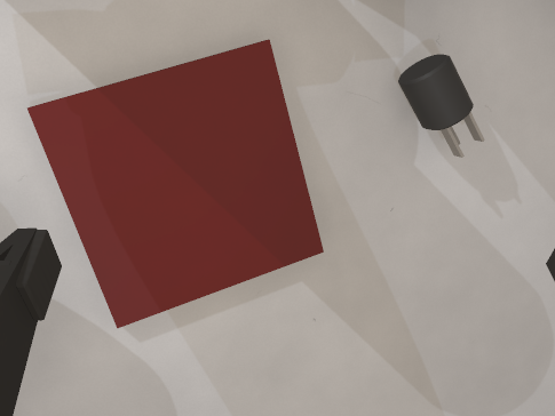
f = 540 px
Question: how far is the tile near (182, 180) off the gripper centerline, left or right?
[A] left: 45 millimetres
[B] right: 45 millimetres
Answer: A

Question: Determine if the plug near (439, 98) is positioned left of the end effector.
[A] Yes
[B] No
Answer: B

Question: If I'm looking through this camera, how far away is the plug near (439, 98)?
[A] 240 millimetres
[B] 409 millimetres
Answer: A

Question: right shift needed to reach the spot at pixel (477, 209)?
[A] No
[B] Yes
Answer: B

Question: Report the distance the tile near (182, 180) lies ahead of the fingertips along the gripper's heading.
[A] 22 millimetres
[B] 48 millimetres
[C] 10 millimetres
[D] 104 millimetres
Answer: D

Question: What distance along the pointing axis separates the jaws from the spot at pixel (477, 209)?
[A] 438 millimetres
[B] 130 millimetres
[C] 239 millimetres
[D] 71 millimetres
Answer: B

